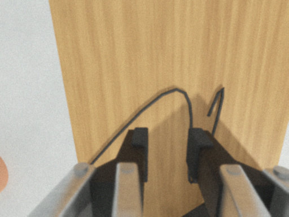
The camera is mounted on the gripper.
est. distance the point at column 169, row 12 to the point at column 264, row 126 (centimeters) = 15.4
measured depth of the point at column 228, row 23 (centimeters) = 16.8
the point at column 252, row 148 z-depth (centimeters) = 20.9
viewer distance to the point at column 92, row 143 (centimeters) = 21.2
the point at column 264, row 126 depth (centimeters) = 20.0
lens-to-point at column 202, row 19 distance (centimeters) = 16.7
